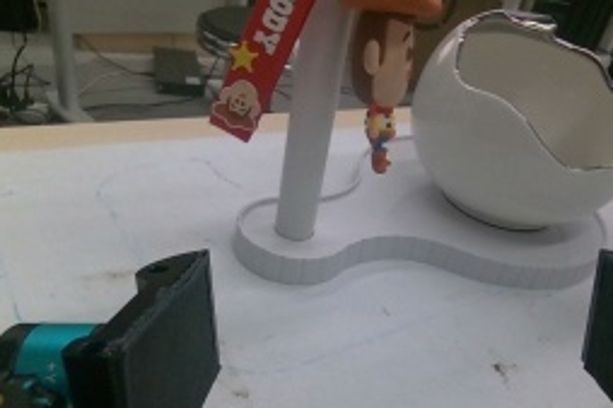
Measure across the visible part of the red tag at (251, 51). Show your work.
Actual size ≈ 1.9 cm
Opposite edges: (234, 43), (282, 65)
Apparent size = √((282 − 234)² + (65 − 43)²) = 53 px
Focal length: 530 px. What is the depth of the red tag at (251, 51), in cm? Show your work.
Depth = focal length × actual size ÷ apparent size = 530 × 1.9 ÷ 53 = 19.0 cm
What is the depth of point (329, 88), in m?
0.223
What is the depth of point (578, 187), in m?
0.268
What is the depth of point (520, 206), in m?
0.284
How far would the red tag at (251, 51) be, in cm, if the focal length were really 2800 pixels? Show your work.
Depth = focal length × actual size ÷ apparent size = 2800 × 1.9 ÷ 53 = 100.4 cm
